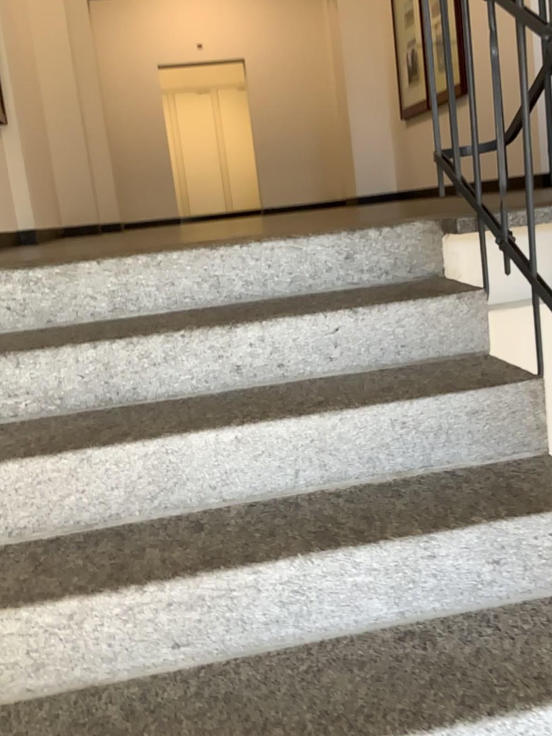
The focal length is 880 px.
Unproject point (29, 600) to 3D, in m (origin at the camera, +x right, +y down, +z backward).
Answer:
(-0.39, 0.37, -1.44)

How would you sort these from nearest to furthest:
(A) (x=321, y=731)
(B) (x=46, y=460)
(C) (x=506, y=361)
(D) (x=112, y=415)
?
1. (A) (x=321, y=731)
2. (B) (x=46, y=460)
3. (D) (x=112, y=415)
4. (C) (x=506, y=361)

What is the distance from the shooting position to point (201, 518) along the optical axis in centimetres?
168

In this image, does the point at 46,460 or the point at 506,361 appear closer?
the point at 46,460

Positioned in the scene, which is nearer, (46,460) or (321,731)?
(321,731)

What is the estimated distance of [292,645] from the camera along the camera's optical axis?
149 cm

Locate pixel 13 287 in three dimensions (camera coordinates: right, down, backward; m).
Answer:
(-0.66, -0.20, -2.24)

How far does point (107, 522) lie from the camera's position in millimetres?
1715

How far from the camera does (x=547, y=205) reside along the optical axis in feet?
7.19

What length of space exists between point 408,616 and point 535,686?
28cm

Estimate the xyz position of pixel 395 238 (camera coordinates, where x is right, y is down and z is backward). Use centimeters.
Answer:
(32, -35, -234)

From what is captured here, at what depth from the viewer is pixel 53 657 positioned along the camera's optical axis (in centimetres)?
144

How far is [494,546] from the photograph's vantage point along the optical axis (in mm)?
1515

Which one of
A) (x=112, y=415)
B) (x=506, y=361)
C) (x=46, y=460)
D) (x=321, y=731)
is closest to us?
(x=321, y=731)

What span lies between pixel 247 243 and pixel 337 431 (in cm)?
79

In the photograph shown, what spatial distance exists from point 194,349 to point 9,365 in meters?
0.40

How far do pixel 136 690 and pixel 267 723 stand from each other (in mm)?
249

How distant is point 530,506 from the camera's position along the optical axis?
157 cm

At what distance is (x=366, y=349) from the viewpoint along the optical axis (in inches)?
80.0

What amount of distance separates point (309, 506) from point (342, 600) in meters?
0.22

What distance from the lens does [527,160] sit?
187 cm

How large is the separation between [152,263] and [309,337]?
0.51m
